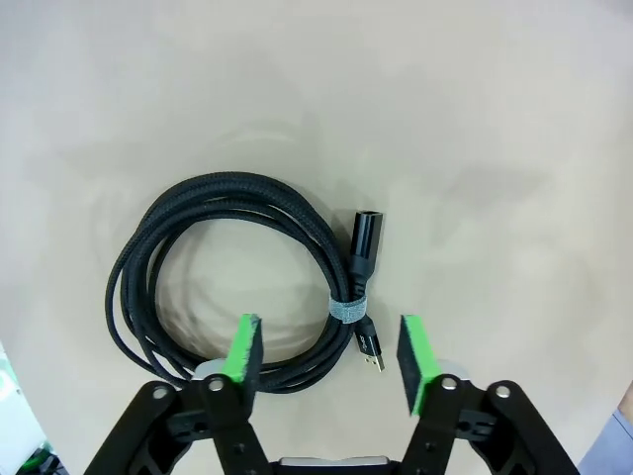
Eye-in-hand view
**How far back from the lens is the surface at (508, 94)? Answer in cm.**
About 15.4 centimeters from the camera.

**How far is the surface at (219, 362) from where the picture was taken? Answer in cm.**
Around 11.3 centimeters.

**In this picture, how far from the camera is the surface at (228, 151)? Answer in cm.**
I'd estimate 16.8 centimeters.

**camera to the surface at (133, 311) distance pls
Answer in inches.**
Roughly 6.9 inches from the viewpoint.

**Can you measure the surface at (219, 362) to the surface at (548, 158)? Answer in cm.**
Around 19.0 centimeters, point to point.

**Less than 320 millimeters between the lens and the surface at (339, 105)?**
Yes.

